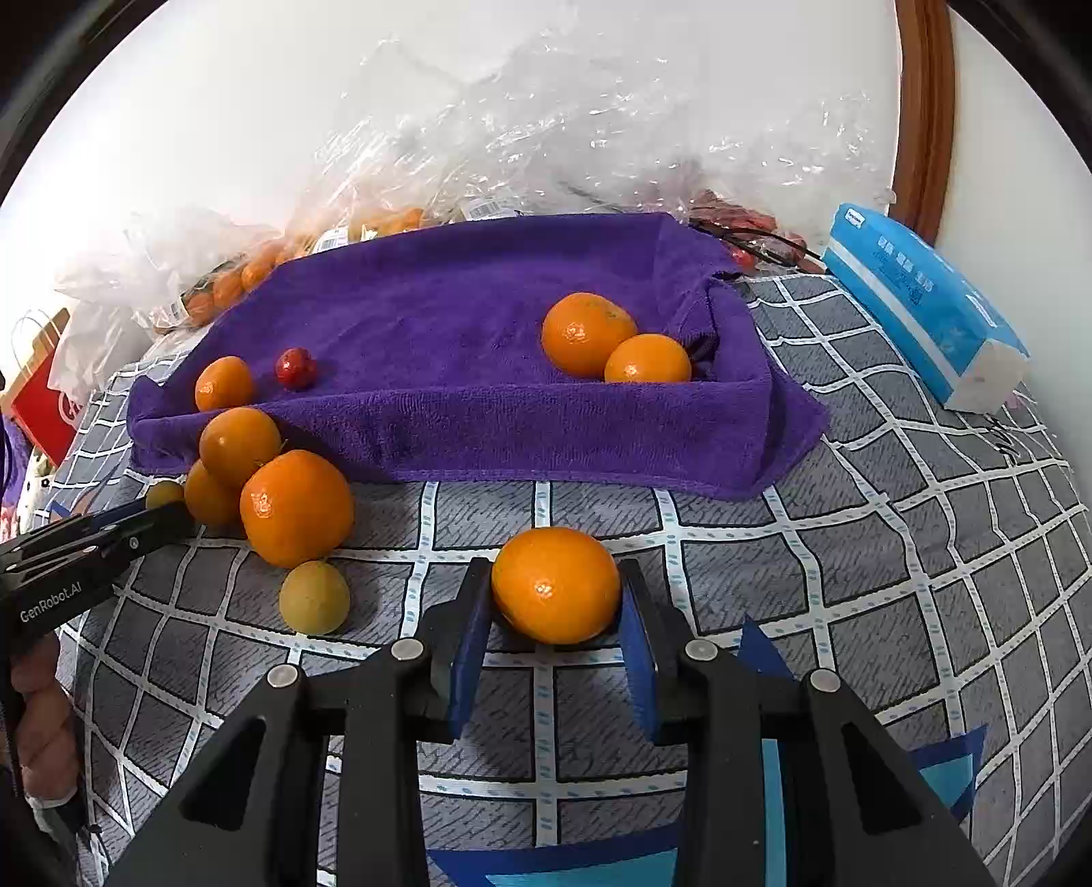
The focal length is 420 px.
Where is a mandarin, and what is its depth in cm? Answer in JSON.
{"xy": [555, 584], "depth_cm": 9.9}
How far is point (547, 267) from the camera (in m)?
0.270
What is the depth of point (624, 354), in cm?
15.4
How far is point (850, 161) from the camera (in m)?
0.234
